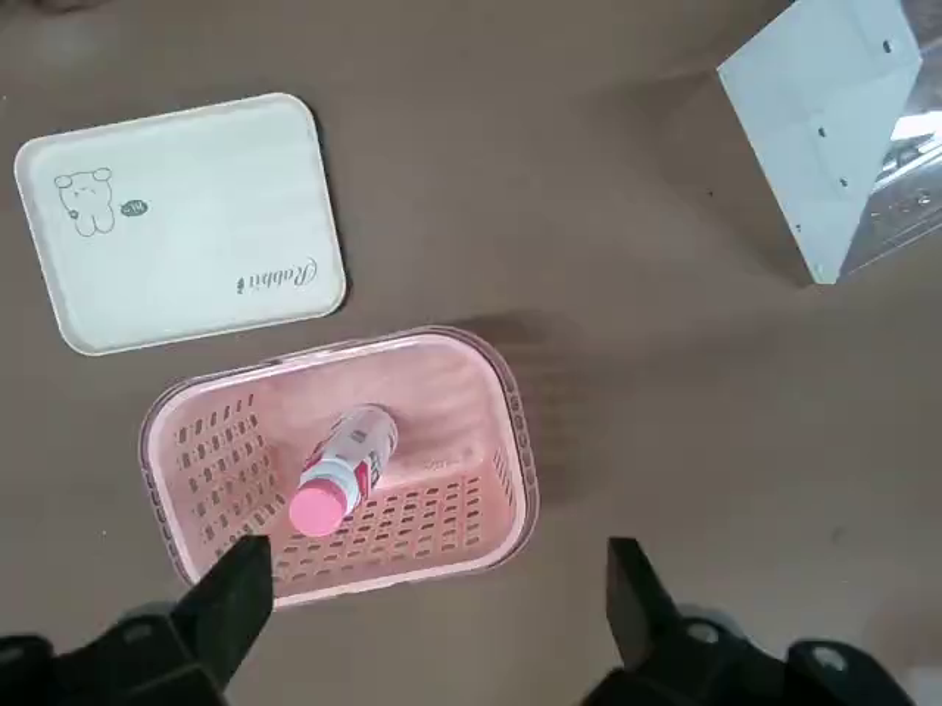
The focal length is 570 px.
Q: If the left and right halves of the photo were swapped, would the part of the pink basket @ (x=227, y=440) end up in the left half?
A: no
Q: Suppose the right side of the image were blacked out. Would the part of the pink basket @ (x=227, y=440) be hidden?
A: no
